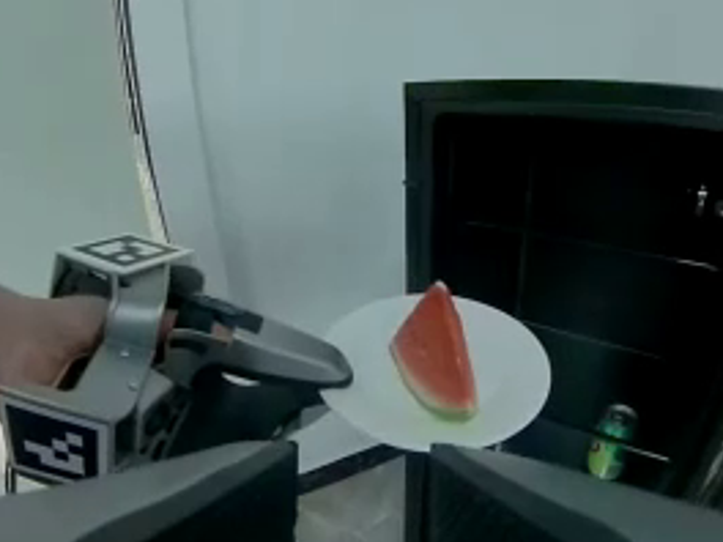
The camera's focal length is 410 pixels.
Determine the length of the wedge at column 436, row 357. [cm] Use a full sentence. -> The overall length of the wedge at column 436, row 357 works out to 7.1 cm.
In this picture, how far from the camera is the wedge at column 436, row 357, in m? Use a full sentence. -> The wedge at column 436, row 357 lies at roughly 0.227 m from the camera.
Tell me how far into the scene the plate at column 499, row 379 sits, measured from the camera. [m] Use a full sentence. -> The camera sees the plate at column 499, row 379 at a depth of 0.236 m.
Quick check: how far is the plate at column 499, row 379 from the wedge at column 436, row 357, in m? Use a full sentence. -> The actual distance between the plate at column 499, row 379 and the wedge at column 436, row 357 is close to 0.045 m.
